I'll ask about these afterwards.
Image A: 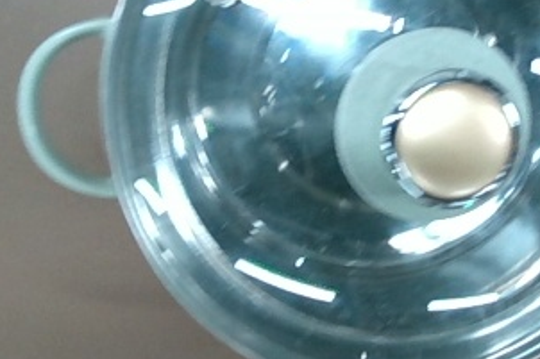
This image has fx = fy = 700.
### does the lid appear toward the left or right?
Right.

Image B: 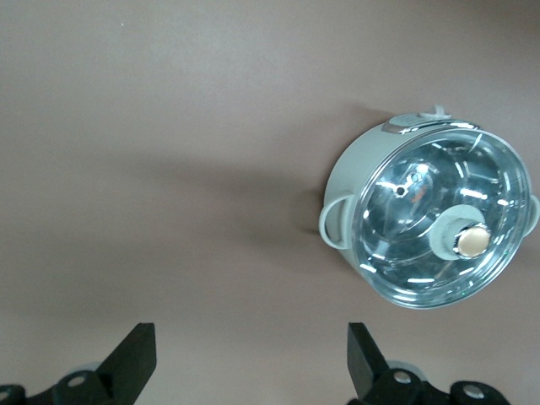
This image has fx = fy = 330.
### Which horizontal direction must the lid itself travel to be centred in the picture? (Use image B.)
Left.

